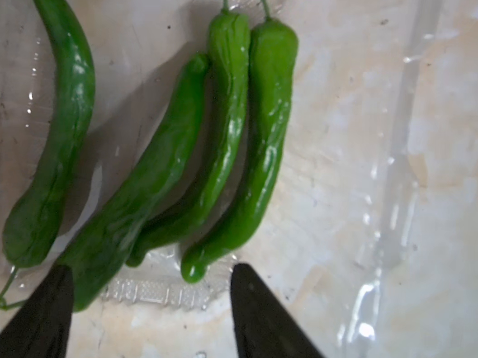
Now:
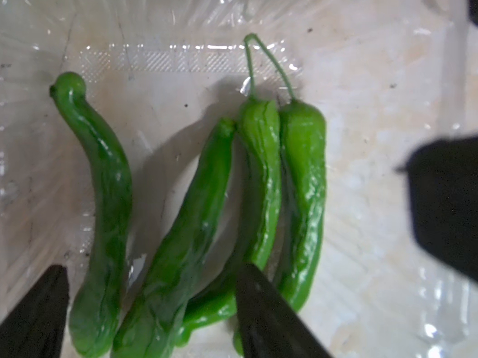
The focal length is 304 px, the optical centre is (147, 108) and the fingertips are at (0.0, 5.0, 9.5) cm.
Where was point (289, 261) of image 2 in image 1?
[245, 184]
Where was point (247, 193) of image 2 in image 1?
[213, 114]
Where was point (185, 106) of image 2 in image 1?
[168, 28]
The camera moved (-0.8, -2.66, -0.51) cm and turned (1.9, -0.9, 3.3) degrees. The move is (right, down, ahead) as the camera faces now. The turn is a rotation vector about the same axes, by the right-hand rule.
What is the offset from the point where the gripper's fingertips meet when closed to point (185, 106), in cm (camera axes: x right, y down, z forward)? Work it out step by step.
Match in image 1: (168, 28)
Lens distortion: small
Corrected for the turn = (168, 28) rotated by (-1.9, 0.9, -3.3) degrees = (168, 37)
Shift in y = 37 - 106 = -69 px
Pixels from centre = 37 - 108 = -71 px
Depth = (focal length * move down - pixels from centre * move ahead) / shift = (304 * (-2.66) - (-71) * (-0.51)) / (-69) = (-808.64 - 36.21) / (-69) = -844.85 / (-69) = 12.2 cm
Right of the camera = (x - centre x) * depth / focal length = (185 - 147) * 12.2 / 304 = 1.5 cm
Down from the camera = (y - centre y) * depth / focal length = (106 - 108) * 12.2 / 304 = -0.1 cm
From the fingertips = (right, down, depth) - fingertips = (1.5, -0.1, 12.2) - (0.0, 5.0, 9.5) = (1.5, -5.1, 2.7) cm
If I closed now, would that point be between the fingertips? no
